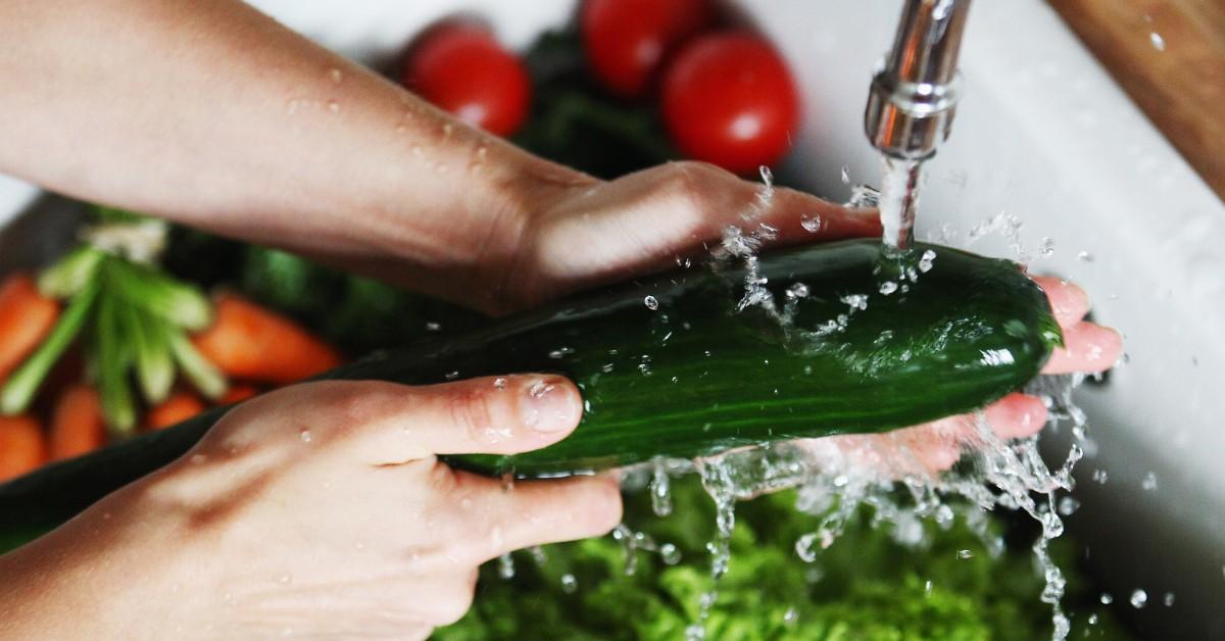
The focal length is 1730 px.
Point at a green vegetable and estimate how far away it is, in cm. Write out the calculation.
Location: (764, 358)
Endpoints: (376, 367), (1052, 318)
Span in pixels = √((1052 - 376)² + (367 - 318)²) = 678 px
True span ≈ 19.4 cm
Distance from the camera = focal length · true span / span in pixels = 1730 · 19.4 / 678 = 49.5 cm
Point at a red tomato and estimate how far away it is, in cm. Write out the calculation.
Location: (730, 102)
Endpoints: (686, 47), (778, 159)
Span in pixels = √((778 - 686)² + (159 - 47)²) = 145 px
True span ≈ 6.2 cm
Distance from the camera = focal length · true span / span in pixels = 1730 · 6.2 / 145 = 74.0 cm
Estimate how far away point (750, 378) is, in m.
0.493
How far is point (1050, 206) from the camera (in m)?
0.589
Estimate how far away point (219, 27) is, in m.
0.565
